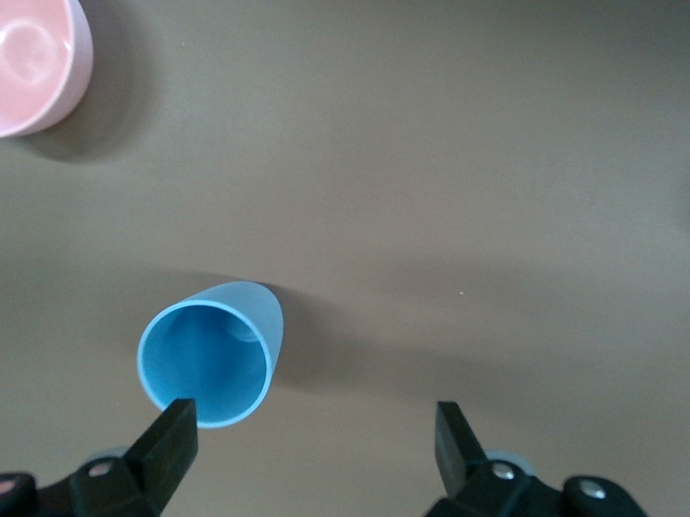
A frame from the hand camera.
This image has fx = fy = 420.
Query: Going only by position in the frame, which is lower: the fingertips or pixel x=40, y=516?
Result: In the frame, pixel x=40, y=516 appears lower than the fingertips.
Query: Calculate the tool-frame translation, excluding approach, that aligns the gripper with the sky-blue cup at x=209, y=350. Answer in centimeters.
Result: Move 9.2 cm left and 2.6 cm down.
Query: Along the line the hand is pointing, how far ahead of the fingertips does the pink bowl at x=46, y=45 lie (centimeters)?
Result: 16.6 cm in the pointing direction.
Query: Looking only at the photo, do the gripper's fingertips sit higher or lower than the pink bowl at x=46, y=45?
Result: In the photo, the gripper's fingertips appear lower than the pink bowl at x=46, y=45.
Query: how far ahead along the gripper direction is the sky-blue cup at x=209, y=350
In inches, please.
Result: Roughly 5.8 in.
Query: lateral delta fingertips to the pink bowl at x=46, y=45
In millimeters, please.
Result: Looks like 209 mm left.
